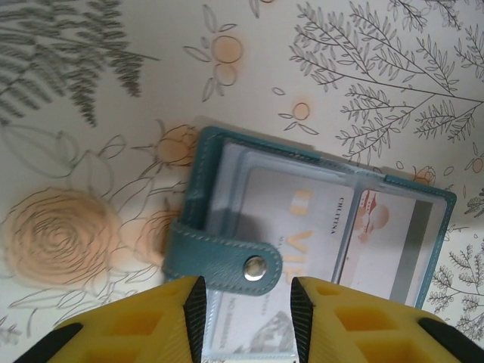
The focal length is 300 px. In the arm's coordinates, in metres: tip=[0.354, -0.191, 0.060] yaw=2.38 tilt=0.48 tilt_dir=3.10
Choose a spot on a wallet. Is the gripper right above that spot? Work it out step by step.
Wallet: at (274, 212)
Spot straight below the gripper: (229, 263)
Gap right in the image ≈ 0.024 m
Gap up in the image ≈ 0.015 m
Image right, in the arm's axes = (cos(yaw), sin(yaw)) = (cos(2.38), sin(2.38)) = (-0.724, 0.690)
Image up, in the arm's axes = (-sin(yaw), cos(yaw)) = (-0.690, -0.724)
Move = gap right × image right + gap up × image up = 0.024 × (-0.724, 0.690) + 0.015 × (-0.690, -0.724) = (-0.028, 0.006) m
Goal = tip + move = (0.354, -0.191) + (-0.028, 0.006) = (0.326, -0.185) m
Length of the move = √((-0.028)² + 0.006²) = 0.029 m
Lined up (within 0.02 m)? 0.029 ≥ 0.02, so no
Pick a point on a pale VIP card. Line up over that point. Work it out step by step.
Pale VIP card: at (296, 213)
Spot straight below the gripper: (229, 263)
Gap right in the image ≈ 0.035 m
Gap up in the image ≈ 0.014 m
Image right, in the arm's axes = (cos(yaw), sin(yaw)) = (cos(2.38), sin(2.38)) = (-0.724, 0.690)
Image up, in the arm's axes = (-sin(yaw), cos(yaw)) = (-0.690, -0.724)
Move = gap right × image right + gap up × image up = 0.035 × (-0.724, 0.690) + 0.014 × (-0.690, -0.724) = (-0.035, 0.014) m
Goal = tip + move = (0.354, -0.191) + (-0.035, 0.014) = (0.319, -0.177) m
Length of the move = √((-0.035)² + 0.014²) = 0.038 m
Already lined up (within 0.02 m)? 0.038 ≥ 0.02, so no
